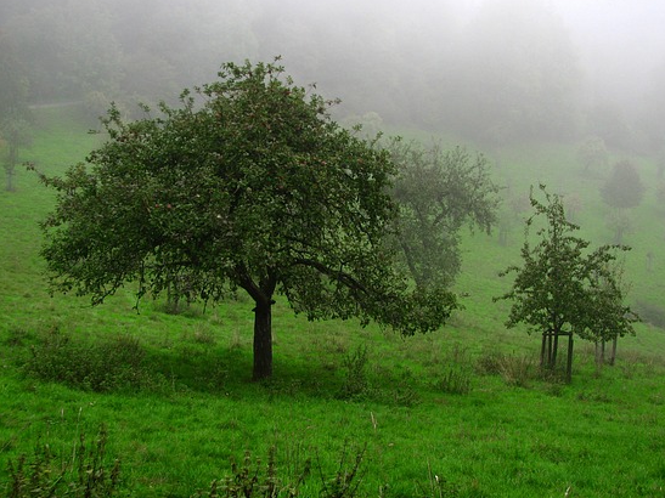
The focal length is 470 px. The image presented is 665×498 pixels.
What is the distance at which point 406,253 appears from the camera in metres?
38.9

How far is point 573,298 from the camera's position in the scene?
69.8ft

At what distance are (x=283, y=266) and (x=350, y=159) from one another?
161 inches

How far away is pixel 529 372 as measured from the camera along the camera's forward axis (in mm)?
22055

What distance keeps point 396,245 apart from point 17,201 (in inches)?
1921

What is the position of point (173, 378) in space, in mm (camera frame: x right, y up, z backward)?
(-4694, -3812, -13824)

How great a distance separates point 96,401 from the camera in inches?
461

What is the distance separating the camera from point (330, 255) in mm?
15752

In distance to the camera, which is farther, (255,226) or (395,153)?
(395,153)

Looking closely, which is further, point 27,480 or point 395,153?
point 395,153

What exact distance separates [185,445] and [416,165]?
112 feet

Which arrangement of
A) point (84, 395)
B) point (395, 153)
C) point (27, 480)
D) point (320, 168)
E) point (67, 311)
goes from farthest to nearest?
point (395, 153)
point (67, 311)
point (320, 168)
point (84, 395)
point (27, 480)

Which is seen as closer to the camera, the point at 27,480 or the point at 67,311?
the point at 27,480

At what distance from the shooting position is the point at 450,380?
17.8 meters

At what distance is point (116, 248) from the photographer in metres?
14.4

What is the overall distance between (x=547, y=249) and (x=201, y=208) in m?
16.4

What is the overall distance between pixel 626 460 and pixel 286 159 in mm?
11580

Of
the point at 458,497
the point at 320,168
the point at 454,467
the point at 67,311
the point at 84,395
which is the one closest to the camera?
the point at 458,497

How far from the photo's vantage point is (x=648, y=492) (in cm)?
870

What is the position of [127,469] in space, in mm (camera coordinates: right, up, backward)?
(-3491, -3746, -7965)

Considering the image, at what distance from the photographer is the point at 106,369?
1387cm

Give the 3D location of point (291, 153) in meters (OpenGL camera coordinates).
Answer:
(-1.26, 2.91, -14.30)

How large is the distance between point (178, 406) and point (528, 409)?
11179mm
